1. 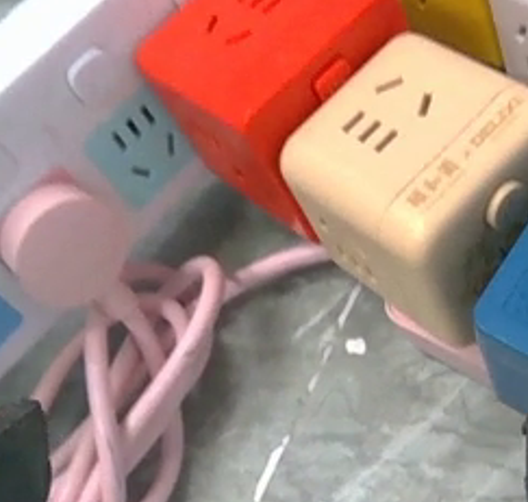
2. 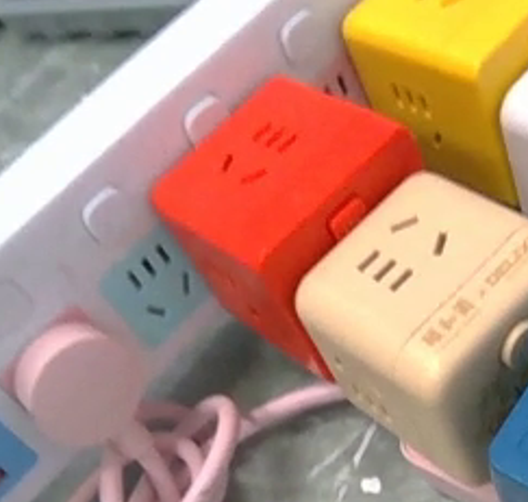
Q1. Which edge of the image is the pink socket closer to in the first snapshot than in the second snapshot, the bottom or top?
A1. top

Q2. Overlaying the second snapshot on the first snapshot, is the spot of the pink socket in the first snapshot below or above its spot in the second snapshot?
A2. above

